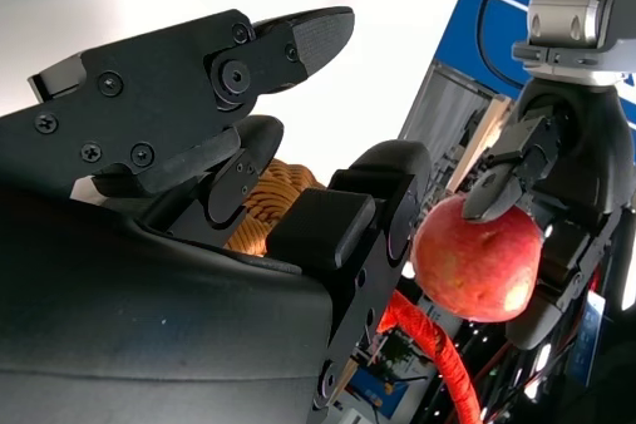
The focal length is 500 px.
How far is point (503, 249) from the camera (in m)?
0.283
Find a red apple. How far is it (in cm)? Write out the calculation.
Location: (476, 267)
Opposite edges: (462, 316), (483, 223)
Span in pixels = sqrt((483 - 462)^2 + (316 - 223)^2) = 95 px
Actual span: about 5.9 cm
Distance from the camera = focal length * actual span / span in pixels = 500 * 5.9 / 95 = 31.1 cm
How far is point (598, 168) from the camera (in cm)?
30.1
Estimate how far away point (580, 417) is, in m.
4.303
